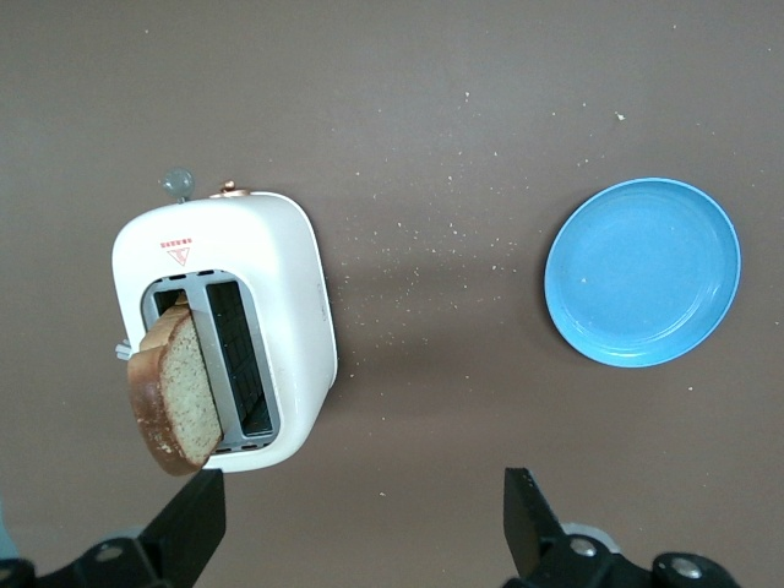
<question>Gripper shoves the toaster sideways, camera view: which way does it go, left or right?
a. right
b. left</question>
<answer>b</answer>
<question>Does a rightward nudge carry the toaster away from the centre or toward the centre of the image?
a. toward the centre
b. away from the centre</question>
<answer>a</answer>
